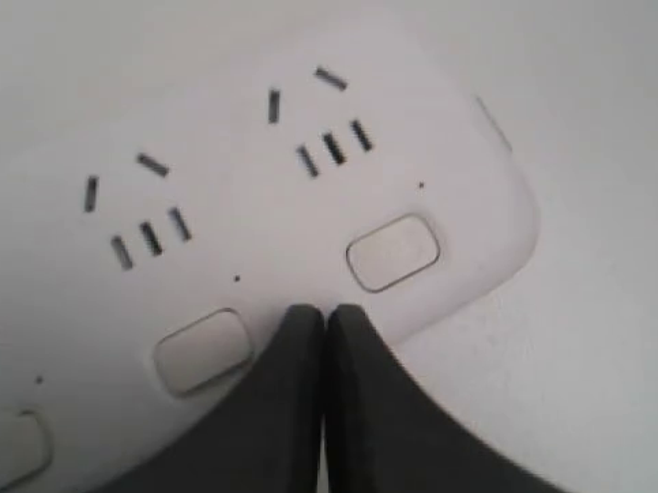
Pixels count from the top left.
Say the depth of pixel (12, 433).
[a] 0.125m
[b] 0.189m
a
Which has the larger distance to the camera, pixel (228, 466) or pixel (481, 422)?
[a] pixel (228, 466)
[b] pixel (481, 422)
b
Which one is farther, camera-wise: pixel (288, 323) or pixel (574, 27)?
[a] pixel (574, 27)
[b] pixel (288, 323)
a
